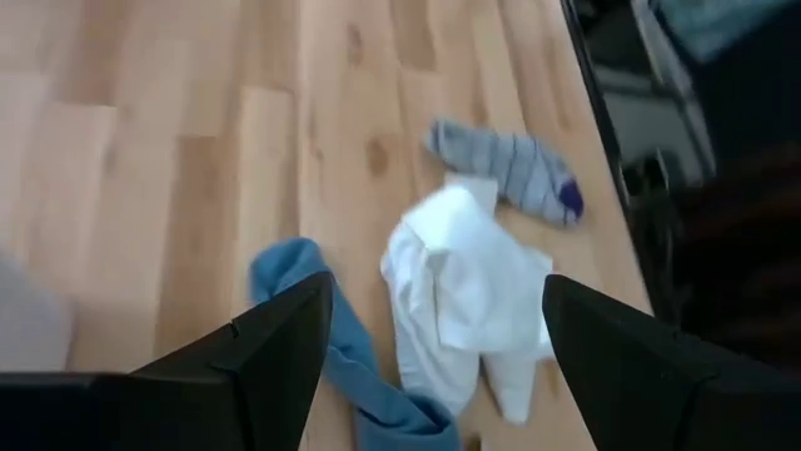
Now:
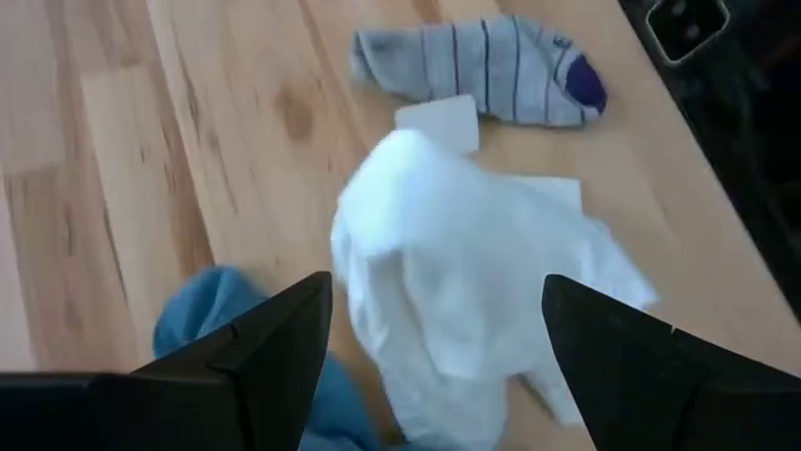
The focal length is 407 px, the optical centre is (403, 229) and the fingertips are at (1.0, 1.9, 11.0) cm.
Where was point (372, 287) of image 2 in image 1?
[421, 272]
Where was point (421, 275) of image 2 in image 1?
[453, 274]
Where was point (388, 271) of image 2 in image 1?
[432, 266]
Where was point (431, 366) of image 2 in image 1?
[437, 336]
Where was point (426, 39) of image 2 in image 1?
[476, 136]
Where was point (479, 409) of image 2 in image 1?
[458, 377]
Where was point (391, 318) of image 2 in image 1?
[423, 296]
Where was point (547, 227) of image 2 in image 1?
[529, 272]
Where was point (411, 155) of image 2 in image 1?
[464, 202]
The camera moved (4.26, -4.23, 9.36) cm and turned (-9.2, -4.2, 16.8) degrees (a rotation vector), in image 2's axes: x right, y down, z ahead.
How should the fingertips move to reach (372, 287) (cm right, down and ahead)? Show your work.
Match in image 1: (421, 272)
Lens distortion: small
Corrected for the turn = (421, 272) rotated by (9.2, 4.2, -16.8) degrees = (453, 196)
Disparity in y = 196 - 287 = -91 px
Pixels from centre = 196 - 229 = -33 px
Depth = (focal length × move down - pixels from centre × move ahead) / disparity = (407 × (-4.23) - (-33) × 9.36) / (-91) = (-1721.61 - (-308.88)) / (-91) = -1412.73 / (-91) = 15.5 cm
Right of the camera = (x - centre x) × depth / focal length = (372 - 403) × 15.5 / 407 = -1.2 cm
Down from the camera = (y - centre y) × depth / focal length = (287 - 229) × 15.5 / 407 = 2.2 cm
Offset = (right, down, depth) - fingertips = (-1.2, 2.2, 15.5) - (1.0, 1.9, 11.0) = (-2.2, 0.3, 4.5) cm
Between the fingers? no
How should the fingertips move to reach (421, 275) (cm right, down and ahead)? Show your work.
Match in image 1: (453, 274)
Lens distortion: small
Corrected for the turn = (453, 274) rotated by (9.2, 4.2, -16.8) degrees = (485, 189)
Disparity in y = 189 - 275 = -86 px
Pixels from centre = 189 - 229 = -40 px
Depth = (focal length × move down - pixels from centre × move ahead) / disparity = (407 × (-4.23) - (-40) × 9.36) / (-86) = (-1721.61 - (-374.4)) / (-86) = -1347.21 / (-86) = 15.7 cm
Right of the camera = (x - centre x) × depth / focal length = (421 - 403) × 15.7 / 407 = 0.7 cm
Down from the camera = (y - centre y) × depth / focal length = (275 - 229) × 15.7 / 407 = 1.8 cm
Offset = (right, down, depth) - fingertips = (0.7, 1.8, 15.7) - (1.0, 1.9, 11.0) = (-0.3, -0.1, 4.7) cm
Between the fingers? no
